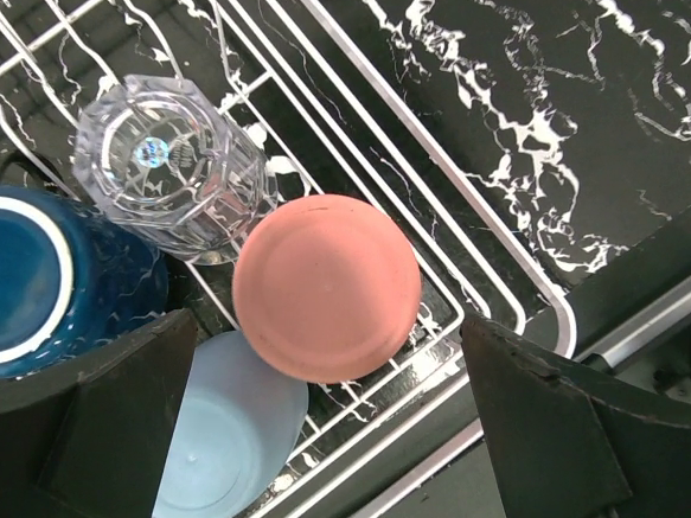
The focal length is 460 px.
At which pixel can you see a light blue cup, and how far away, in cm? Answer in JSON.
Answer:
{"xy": [228, 434], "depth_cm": 16.4}

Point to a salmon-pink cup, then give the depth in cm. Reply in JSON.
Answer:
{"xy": [325, 286], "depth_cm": 14.5}

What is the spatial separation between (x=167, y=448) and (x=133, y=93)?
14.5 centimetres

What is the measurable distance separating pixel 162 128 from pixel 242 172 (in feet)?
0.13

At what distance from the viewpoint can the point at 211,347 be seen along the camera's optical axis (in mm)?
225

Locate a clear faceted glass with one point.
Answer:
(174, 167)

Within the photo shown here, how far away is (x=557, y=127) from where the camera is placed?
30.1 centimetres

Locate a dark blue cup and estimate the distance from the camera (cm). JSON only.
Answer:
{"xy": [26, 279], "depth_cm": 18.9}

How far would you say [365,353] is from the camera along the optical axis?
0.474 ft

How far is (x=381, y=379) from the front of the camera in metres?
0.29

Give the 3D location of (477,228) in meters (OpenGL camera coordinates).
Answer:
(0.084, 0.020, -0.297)

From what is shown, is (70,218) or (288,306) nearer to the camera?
(288,306)

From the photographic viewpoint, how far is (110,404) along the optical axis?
92 mm

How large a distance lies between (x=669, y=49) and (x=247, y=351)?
32.7cm

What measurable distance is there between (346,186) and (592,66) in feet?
0.59

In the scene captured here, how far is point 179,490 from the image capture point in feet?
0.53

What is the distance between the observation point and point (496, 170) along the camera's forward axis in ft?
0.98

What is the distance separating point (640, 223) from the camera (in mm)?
296

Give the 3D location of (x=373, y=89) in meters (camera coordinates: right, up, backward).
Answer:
(0.018, 0.111, -0.305)

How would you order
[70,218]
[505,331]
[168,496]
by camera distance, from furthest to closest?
1. [70,218]
2. [168,496]
3. [505,331]

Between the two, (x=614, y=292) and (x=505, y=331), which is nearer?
(x=505, y=331)
